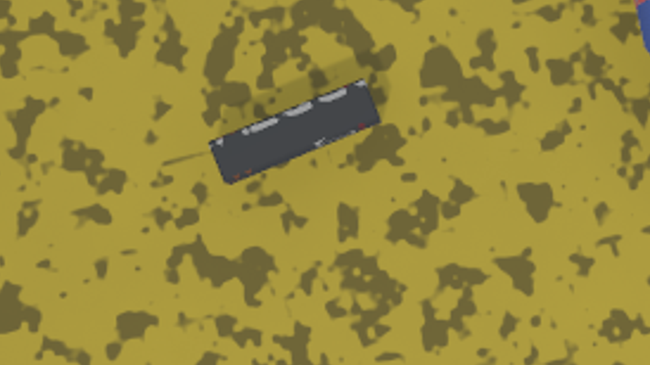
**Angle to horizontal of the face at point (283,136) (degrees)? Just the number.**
0

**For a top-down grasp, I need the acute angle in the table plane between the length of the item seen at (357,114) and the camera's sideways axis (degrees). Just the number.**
22

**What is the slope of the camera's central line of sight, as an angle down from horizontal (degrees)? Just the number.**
85

